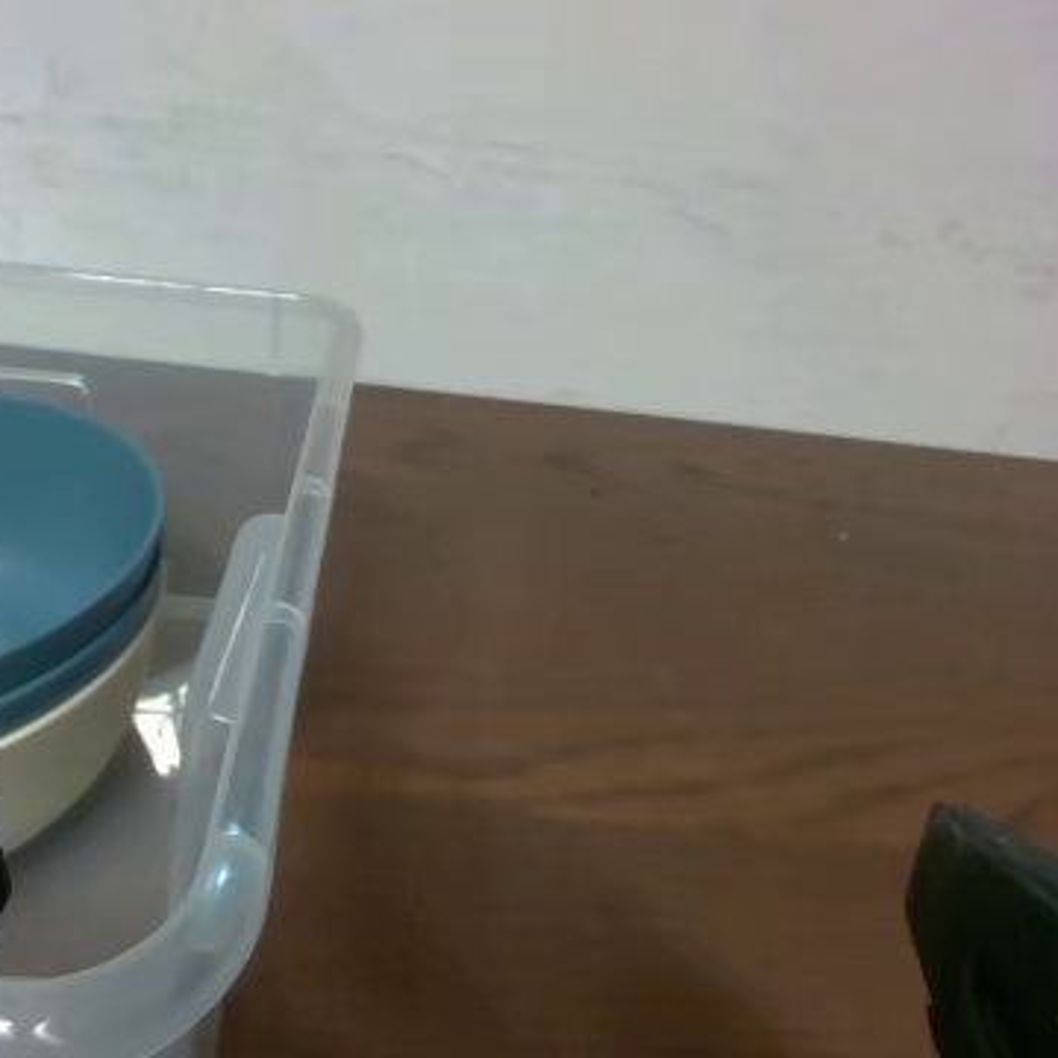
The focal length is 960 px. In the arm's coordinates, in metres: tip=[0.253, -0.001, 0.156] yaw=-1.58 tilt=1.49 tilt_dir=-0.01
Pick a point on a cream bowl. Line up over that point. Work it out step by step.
Cream bowl: at (33, 774)
Where the gripper would land: below the image
Error right in the image ≈ -0.100 m
Error up in the image ≈ 0.117 m
Image right, in the arm's axes = (cos(yaw), sin(yaw)) = (cos(-1.58), sin(-1.58)) = (-0.009, -1.000)
Image up, in the arm's axes = (-sin(yaw), cos(yaw)) = (1.000, -0.009)
Move = error right × image right + error up × image up = -0.100 × (-0.009, -1.000) + 0.117 × (1.000, -0.009) = (0.118, 0.099) m
New position = tip + move = (0.253, -0.001) + (0.118, 0.099) = (0.371, 0.098) m
Length of the move = √(0.118² + 0.099²) = 0.154 m
Lined up before moving (within 0.02 m)? 0.154 ≥ 0.02, so no
